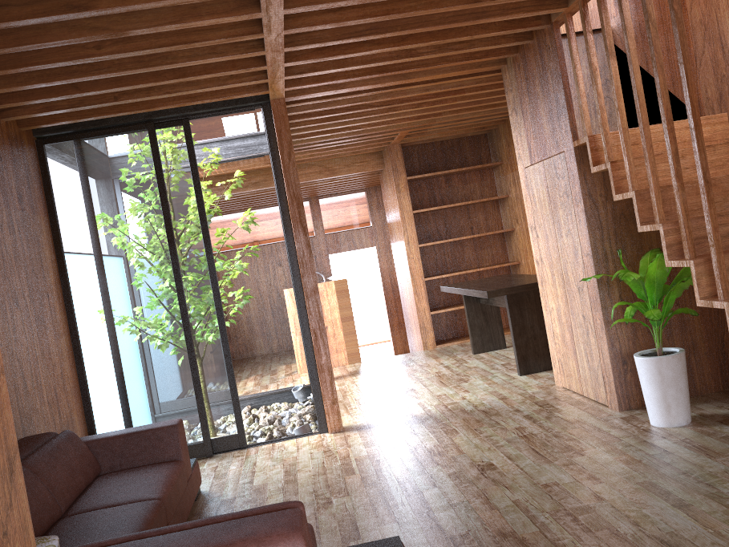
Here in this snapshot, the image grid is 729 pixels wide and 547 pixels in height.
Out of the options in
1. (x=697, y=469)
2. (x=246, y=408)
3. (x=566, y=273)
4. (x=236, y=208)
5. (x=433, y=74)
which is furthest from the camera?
(x=236, y=208)

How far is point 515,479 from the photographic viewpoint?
3.35 metres

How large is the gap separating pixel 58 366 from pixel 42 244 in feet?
2.53

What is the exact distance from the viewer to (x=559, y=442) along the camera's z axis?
3.78 metres

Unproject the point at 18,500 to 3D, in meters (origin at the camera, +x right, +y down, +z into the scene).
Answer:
(-0.72, 0.47, 1.48)

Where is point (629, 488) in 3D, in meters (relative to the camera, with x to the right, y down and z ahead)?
(1.11, 0.90, 3.00)

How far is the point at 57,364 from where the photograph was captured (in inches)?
170

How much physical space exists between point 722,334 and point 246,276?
7029mm

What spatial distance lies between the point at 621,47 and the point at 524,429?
2.78m

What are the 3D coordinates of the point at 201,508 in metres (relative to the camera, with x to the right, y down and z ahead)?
(-0.85, 1.23, 3.72)

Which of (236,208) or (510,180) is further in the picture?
(236,208)

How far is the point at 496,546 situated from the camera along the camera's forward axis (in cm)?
267

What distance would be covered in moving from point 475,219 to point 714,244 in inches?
210

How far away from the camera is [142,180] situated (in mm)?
4723

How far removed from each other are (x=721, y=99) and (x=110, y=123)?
12.3 ft

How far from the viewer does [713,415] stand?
12.4 ft

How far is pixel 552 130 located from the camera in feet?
14.3

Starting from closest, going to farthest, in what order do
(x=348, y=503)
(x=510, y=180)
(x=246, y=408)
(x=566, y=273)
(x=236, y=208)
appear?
(x=348, y=503) → (x=566, y=273) → (x=246, y=408) → (x=510, y=180) → (x=236, y=208)

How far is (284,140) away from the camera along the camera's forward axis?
15.7ft

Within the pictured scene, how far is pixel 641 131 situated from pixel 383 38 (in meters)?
1.52

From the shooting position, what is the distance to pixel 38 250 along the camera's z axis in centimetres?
435

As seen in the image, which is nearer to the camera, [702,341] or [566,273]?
[702,341]

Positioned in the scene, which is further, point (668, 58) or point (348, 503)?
point (668, 58)
